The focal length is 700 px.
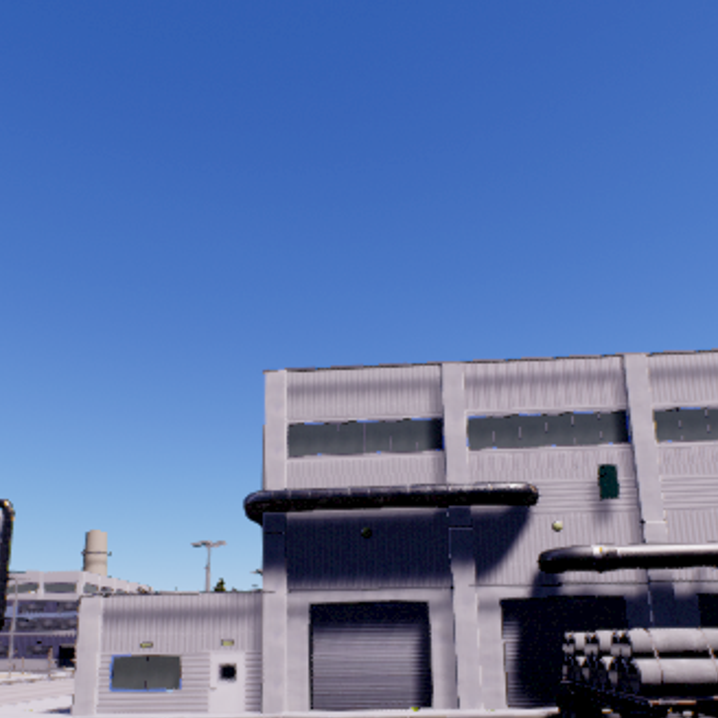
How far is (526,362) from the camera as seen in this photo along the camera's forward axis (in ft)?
105

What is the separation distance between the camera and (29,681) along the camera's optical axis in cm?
6118

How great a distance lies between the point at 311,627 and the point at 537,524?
1055 cm

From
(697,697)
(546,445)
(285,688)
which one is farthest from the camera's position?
(546,445)

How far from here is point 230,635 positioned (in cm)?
2794

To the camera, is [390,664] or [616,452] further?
[616,452]

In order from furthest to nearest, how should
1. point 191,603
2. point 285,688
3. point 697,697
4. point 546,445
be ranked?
point 546,445 → point 191,603 → point 285,688 → point 697,697

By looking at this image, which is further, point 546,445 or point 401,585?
point 546,445

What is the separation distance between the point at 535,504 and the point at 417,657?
8199 millimetres

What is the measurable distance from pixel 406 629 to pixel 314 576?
4.48 meters

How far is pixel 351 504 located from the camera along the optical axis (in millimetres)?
28892

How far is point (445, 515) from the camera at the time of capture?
2949cm

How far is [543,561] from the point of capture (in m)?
28.0

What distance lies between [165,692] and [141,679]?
124 cm

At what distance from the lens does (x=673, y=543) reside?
2729cm

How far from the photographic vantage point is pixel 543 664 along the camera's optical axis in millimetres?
27098

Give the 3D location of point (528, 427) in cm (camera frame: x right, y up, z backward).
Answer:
(748, -331, -3097)

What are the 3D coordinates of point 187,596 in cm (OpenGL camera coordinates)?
(-741, -1036, -2869)

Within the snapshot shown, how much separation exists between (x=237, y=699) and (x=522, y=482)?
1495 cm

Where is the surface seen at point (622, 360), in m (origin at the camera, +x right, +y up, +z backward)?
(11.65, -0.37, -31.65)

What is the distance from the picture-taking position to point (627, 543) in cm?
2860

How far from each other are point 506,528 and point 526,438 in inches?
163

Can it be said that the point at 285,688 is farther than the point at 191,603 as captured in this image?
No
